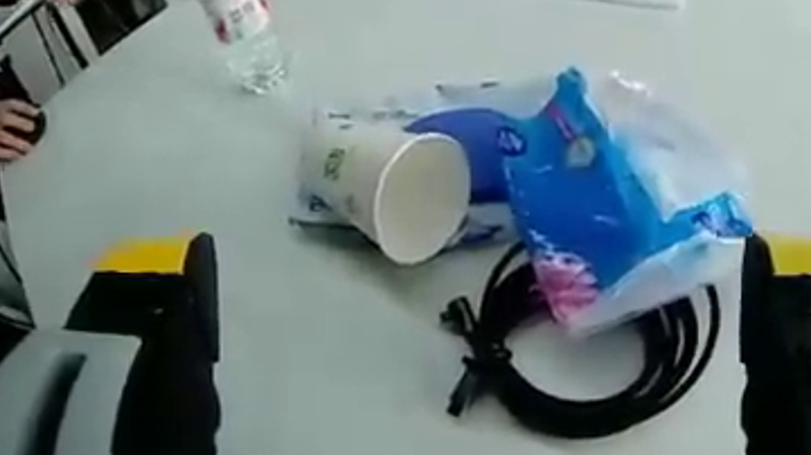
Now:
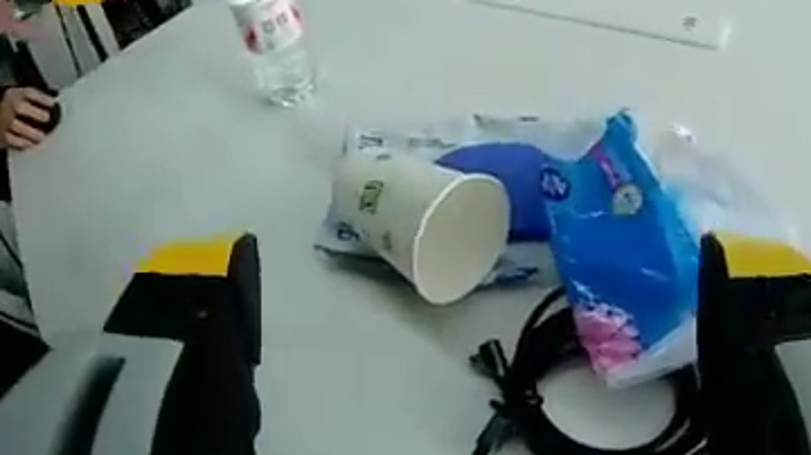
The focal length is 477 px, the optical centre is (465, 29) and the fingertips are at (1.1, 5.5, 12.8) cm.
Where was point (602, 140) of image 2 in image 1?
[555, 97]
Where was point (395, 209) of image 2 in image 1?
[357, 173]
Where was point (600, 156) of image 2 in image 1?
[554, 112]
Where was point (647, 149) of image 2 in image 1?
[595, 101]
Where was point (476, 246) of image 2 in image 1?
[437, 205]
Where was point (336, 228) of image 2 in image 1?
[309, 201]
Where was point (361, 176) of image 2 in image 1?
[325, 146]
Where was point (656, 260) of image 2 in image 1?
[608, 206]
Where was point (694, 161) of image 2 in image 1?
[641, 109]
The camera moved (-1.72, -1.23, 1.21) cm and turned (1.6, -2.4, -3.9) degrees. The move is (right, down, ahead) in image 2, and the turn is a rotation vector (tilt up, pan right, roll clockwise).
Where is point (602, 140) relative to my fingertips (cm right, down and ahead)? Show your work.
Match in image 1: (555, 97)
Lens distortion: too large to triangulate
Depth by eye ≈ 25.5 cm
Right of the camera ≈ 7.7 cm
Down from the camera ≈ 6.2 cm
Offset = (right, down, depth) − fingertips = (7.7, 6.2, 25.5) − (1.1, 5.5, 12.8) = (6.6, 0.7, 12.7) cm
If I closed now, would that point be between the fingertips? no
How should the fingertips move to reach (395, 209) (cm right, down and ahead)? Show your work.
Match in image 1: (357, 173)
Lens distortion: too large to triangulate
Depth by eye ≈ 22.0 cm
Right of the camera ≈ -3.4 cm
Down from the camera ≈ 8.8 cm
Offset = (right, down, depth) − fingertips = (-3.4, 8.8, 22.0) − (1.1, 5.5, 12.8) = (-4.5, 3.3, 9.2) cm
If I closed now, would that point be between the fingertips? no
